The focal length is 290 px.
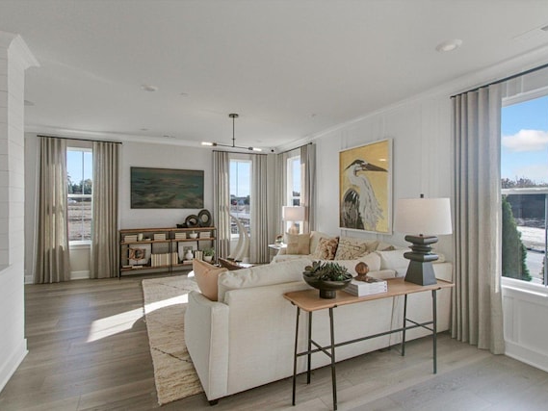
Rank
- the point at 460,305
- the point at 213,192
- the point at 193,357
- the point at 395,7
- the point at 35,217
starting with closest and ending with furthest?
the point at 395,7, the point at 193,357, the point at 460,305, the point at 35,217, the point at 213,192

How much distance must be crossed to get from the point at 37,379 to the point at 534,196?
15.1 ft

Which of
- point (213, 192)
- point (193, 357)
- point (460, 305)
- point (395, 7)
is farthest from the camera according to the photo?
point (213, 192)

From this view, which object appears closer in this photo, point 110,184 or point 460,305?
point 460,305

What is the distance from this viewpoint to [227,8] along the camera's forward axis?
1979 mm

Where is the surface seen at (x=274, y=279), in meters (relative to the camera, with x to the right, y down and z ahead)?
(0.01, 0.58, 2.31)

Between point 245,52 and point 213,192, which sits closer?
point 245,52

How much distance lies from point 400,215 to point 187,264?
4.61 meters

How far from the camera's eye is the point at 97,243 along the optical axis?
5.47 meters

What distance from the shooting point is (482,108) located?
293cm

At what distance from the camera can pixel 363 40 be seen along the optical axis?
2.41 meters

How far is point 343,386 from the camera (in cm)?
231

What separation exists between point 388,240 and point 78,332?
4.00 meters

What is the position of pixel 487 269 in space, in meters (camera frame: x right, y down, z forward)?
(2.06, 0.61, 2.88)

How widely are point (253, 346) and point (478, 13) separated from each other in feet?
9.35

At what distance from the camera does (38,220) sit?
506cm

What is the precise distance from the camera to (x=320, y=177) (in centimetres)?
565

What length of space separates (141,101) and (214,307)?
308 centimetres

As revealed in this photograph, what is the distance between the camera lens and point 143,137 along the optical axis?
5896 mm

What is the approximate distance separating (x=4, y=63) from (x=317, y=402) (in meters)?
3.59

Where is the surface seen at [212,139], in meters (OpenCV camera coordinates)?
(-1.27, -1.37, 6.01)

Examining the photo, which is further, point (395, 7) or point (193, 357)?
point (193, 357)

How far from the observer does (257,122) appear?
4.87 meters
